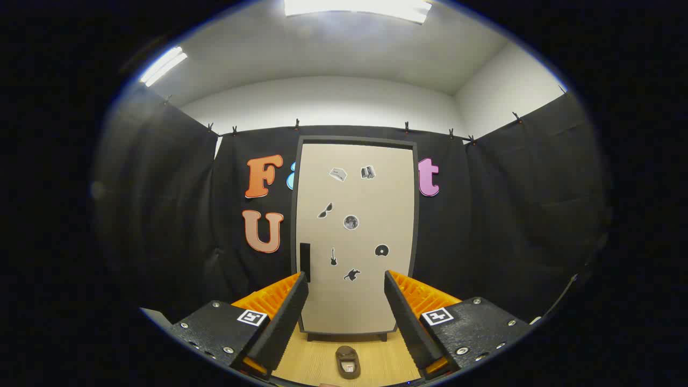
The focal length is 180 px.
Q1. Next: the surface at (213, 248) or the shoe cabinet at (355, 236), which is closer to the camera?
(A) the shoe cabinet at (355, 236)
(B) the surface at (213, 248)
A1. (A)

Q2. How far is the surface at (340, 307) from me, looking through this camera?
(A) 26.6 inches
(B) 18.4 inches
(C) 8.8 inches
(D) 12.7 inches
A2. (B)

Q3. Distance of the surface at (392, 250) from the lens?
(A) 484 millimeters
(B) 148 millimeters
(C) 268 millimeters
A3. (A)

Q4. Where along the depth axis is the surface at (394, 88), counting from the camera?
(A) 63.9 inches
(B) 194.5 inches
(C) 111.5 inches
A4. (A)

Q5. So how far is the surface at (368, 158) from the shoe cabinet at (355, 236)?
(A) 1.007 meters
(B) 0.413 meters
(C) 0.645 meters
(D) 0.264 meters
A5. (D)

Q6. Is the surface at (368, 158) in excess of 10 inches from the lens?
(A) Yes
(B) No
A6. (A)

